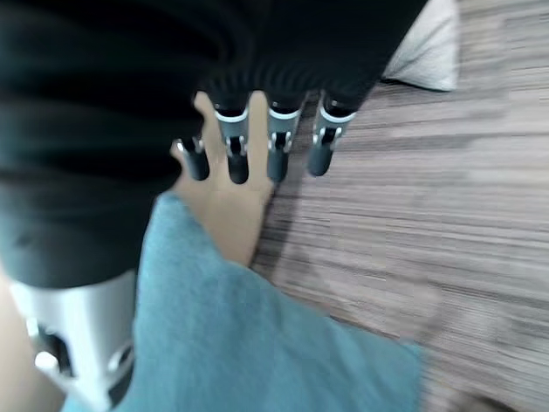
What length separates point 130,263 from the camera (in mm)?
68

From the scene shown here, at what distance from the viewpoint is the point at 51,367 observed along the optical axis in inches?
2.66

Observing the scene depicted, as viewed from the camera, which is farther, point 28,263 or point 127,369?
point 127,369

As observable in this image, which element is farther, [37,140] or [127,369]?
[127,369]

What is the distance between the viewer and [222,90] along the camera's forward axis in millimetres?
75

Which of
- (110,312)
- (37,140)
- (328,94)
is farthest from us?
(328,94)

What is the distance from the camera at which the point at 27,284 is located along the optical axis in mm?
59

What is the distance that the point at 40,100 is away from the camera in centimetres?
4.2

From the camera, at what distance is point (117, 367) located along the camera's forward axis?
7.4 centimetres

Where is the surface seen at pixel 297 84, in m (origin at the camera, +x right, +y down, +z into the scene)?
(0.006, -0.032, 0.075)

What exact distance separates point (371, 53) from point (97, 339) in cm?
9.8

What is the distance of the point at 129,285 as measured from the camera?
0.230 ft

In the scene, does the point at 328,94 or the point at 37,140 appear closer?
the point at 37,140

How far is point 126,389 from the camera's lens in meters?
0.083

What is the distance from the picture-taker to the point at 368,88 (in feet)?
0.268

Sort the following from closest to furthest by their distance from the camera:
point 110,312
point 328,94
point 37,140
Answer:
point 37,140 < point 110,312 < point 328,94

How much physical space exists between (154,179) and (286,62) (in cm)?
4.1

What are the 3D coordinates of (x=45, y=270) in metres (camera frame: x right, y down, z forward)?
(-0.050, 0.014, 0.058)

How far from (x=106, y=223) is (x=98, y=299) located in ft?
0.066

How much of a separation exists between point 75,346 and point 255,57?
3.26 inches

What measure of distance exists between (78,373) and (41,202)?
0.164 ft

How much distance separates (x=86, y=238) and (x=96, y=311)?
0.065 ft

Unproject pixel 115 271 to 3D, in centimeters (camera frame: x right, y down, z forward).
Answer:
(-3.9, 1.6, 6.5)
